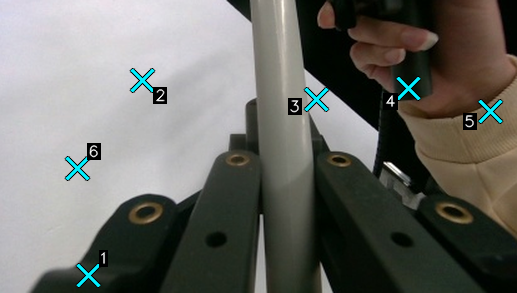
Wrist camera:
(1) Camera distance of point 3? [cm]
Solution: 44.7
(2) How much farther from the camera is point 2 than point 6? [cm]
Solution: 8.1
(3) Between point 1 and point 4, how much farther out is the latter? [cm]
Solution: 14.6
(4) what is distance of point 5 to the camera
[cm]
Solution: 19.6
